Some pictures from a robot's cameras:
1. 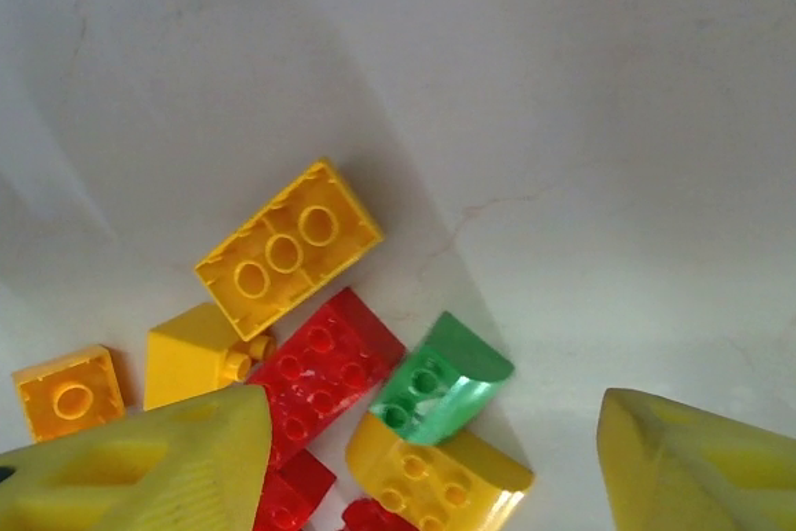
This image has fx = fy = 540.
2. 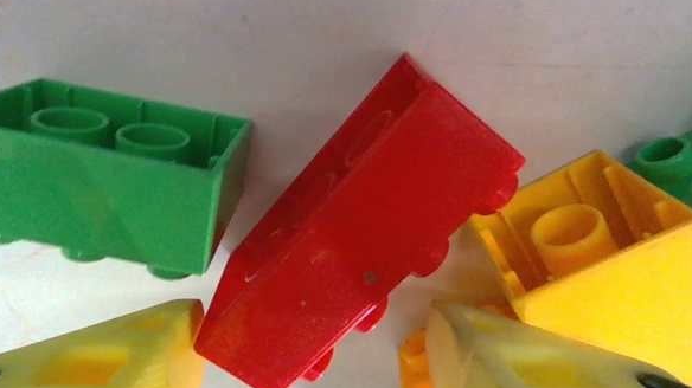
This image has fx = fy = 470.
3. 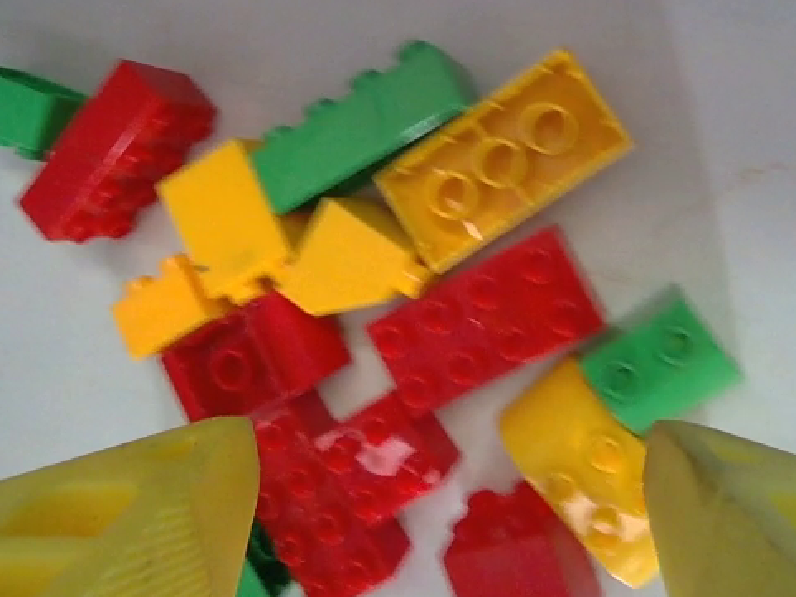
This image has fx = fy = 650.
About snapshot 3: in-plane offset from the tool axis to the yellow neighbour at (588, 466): 3.7 cm to the right; 6.7 cm down.
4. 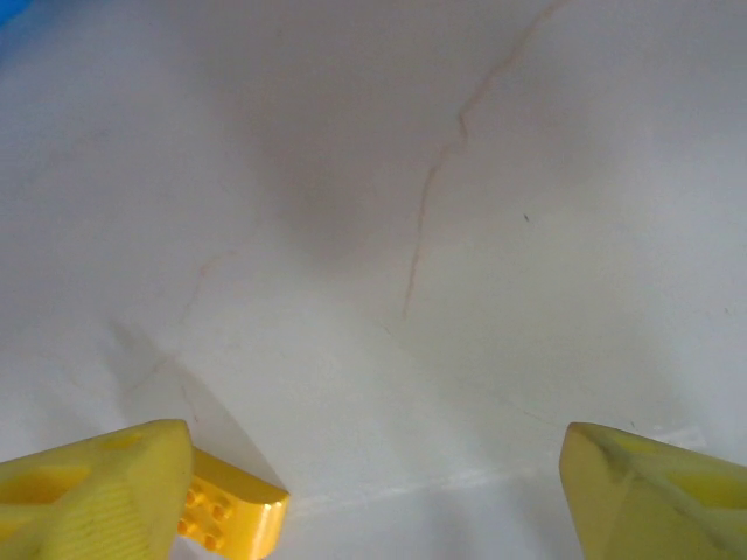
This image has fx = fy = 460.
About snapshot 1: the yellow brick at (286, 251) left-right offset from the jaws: 4.8 cm to the left.
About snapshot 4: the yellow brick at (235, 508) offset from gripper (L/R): 6.4 cm to the left.
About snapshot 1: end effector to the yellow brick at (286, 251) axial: 8.3 cm.
